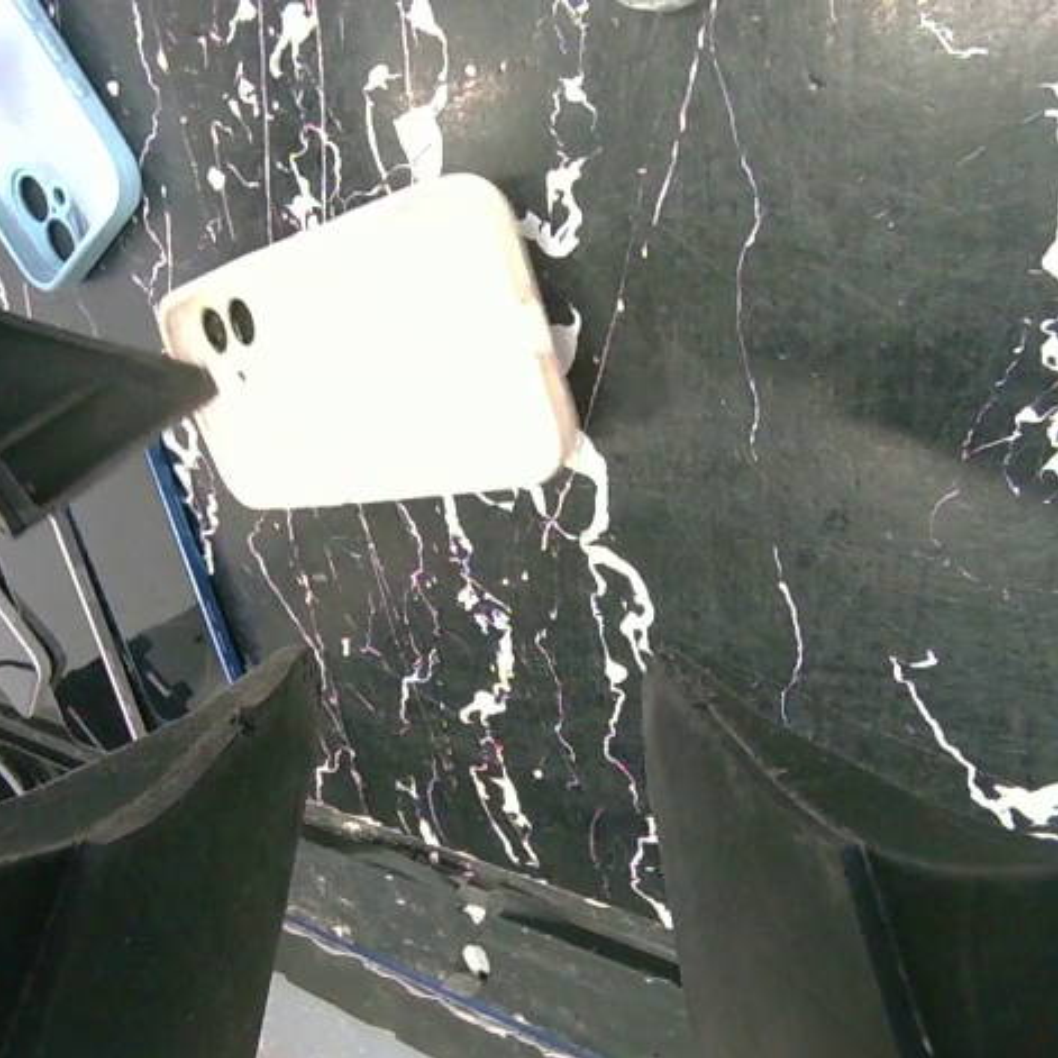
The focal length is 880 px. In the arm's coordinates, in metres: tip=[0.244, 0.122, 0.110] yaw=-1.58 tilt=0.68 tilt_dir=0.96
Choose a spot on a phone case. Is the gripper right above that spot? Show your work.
Phone case: at (378, 353)
Going straight down, the gripper lands at: (698, 472)
Offset right in the picture ≈ -0.093 m
Offset up in the picture ≈ 0.017 m
Picture right, in the arm's axes = (cos(yaw), sin(yaw)) = (cos(-1.58), sin(-1.58)) = (-0.009, -1.000)
Picture up, in the arm's axes = (-sin(yaw), cos(yaw)) = (1.000, -0.009)
Move = offset right × picture right + offset up × picture up = -0.093 × (-0.009, -1.000) + 0.017 × (1.000, -0.009) = (0.018, 0.093) m
Target = tip + move = (0.244, 0.122) + (0.018, 0.093) = (0.262, 0.215) m
Distance to move = √(0.018² + 0.093²) = 0.095 m
Lined up (within 0.02 m)? 0.095 ≥ 0.02, so no
